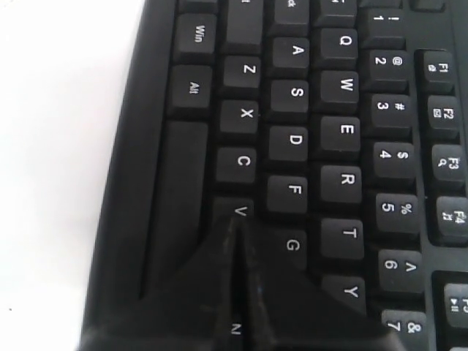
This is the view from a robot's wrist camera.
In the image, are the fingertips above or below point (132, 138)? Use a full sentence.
The fingertips appear below point (132, 138) in the image.
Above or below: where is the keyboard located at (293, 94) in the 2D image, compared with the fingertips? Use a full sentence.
In the 2D image, the keyboard located at (293, 94) is above the fingertips.
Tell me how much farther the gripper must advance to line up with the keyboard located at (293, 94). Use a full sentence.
Ignoring sideways offset, the keyboard located at (293, 94) is ahead of the fingertips along the gripper's axis by 39 millimeters.
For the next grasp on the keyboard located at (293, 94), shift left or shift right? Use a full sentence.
Aligning the TCP with the keyboard located at (293, 94) requires a shift to the right.
